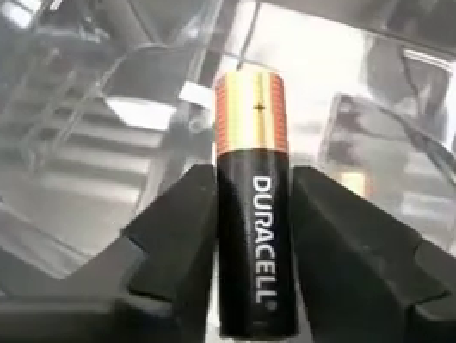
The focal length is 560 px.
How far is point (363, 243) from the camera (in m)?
0.072
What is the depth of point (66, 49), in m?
0.300
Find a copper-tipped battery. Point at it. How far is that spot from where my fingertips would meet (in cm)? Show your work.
Where the fingertips would meet: pixel (254, 197), depth ~ 11.0 cm
Copper-tipped battery: pixel (257, 290), depth ~ 8.9 cm
Forward = object depth - fingertip depth = 8.9 - 11.0 = -2.1 cm
Right of the fingertips ~ -0.1 cm
Down from the fingertips ~ 1.2 cm
Straight-line distance = sqrt(forward**2 + right**2 + down**2) = sqrt((-2.1)**2 + (-0.1)**2 + 1.2**2) = 2.4 cm
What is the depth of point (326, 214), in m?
0.082
